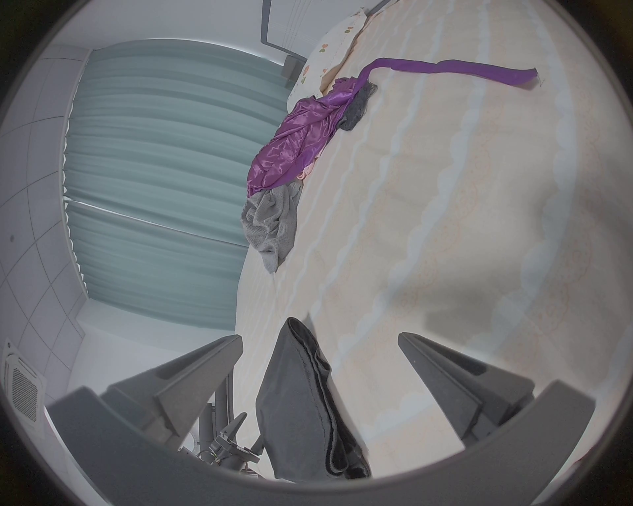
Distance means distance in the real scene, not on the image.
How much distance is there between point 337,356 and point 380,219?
0.489 ft

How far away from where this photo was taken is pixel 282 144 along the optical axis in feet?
1.218

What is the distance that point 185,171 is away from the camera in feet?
3.825

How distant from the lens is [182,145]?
3.412 ft

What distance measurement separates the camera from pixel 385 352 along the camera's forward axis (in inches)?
4.66

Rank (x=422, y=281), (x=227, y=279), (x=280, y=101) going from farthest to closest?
(x=227, y=279)
(x=280, y=101)
(x=422, y=281)

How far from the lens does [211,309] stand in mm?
2037

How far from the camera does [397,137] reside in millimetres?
152

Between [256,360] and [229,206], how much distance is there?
1.422 meters

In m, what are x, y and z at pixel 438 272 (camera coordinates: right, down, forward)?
(0.081, 0.013, 0.099)

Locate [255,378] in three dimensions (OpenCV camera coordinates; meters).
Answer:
(-0.183, 0.377, 0.430)

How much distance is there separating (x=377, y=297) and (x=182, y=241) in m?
1.966

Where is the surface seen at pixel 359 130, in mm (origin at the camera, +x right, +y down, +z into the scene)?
(66, -188, 224)

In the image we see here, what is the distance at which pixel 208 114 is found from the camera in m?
0.984

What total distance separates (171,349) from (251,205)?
8.803 feet

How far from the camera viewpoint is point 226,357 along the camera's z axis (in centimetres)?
7.0

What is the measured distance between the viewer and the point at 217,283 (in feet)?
6.127

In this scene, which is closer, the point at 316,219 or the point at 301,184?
the point at 316,219

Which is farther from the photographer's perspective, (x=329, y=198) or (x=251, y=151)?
(x=251, y=151)

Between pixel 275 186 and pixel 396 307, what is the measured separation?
0.378 m

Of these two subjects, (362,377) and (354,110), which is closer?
(362,377)

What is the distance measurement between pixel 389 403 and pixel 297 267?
250 mm

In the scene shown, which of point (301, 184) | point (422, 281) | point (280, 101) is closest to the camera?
point (422, 281)
